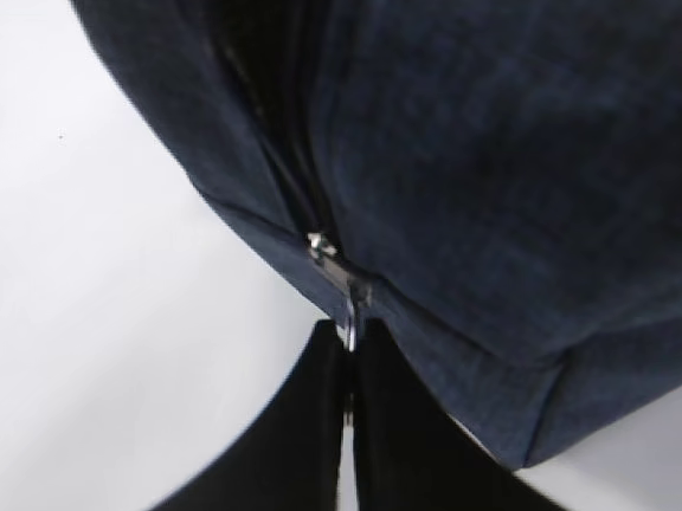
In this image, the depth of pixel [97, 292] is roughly 9.7 inches.
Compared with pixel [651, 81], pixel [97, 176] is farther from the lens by 8.8 inches.
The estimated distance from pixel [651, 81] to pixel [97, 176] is 10.4 inches.
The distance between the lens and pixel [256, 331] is 8.8 inches.
